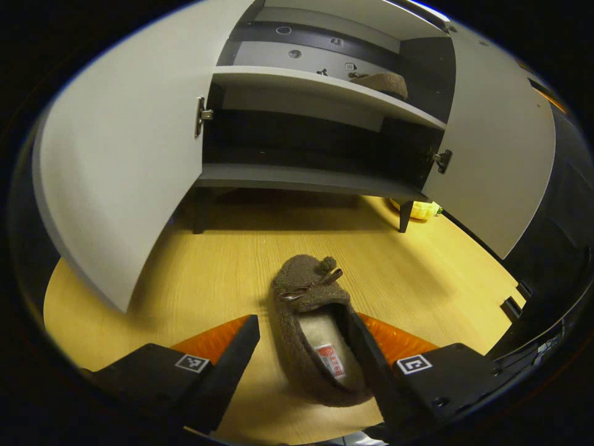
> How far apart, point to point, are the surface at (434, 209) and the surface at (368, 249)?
Approx. 305 mm
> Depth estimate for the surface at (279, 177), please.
Approx. 305 mm
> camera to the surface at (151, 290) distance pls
Approx. 210 mm
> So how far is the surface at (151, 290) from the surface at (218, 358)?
Approx. 213 mm
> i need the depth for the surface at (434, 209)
Approx. 479 mm
